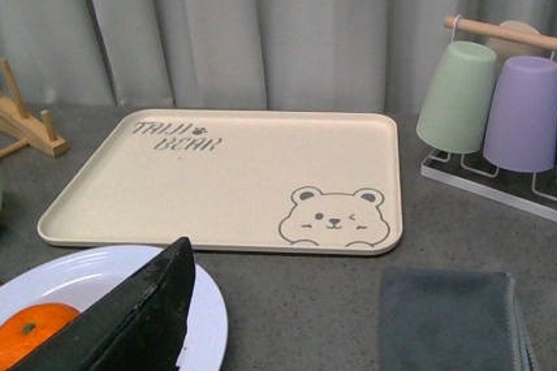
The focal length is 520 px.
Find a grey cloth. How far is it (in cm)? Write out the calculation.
Pixel: (450, 332)
Edge pixels: (378, 337), (530, 343)
Size in the image = √((530 − 378)² + (343 − 337)²) = 152 px
Real size ≈ 12.4 cm
Distance = focal length × real size ÷ size in the image = 520 × 12.4 ÷ 152 = 42.4 cm
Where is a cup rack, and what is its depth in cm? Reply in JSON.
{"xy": [532, 198], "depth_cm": 59.1}
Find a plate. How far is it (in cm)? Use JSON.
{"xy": [206, 329], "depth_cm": 40.5}
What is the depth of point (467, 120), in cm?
56.6
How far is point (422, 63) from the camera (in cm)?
73.9
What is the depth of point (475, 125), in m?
0.57
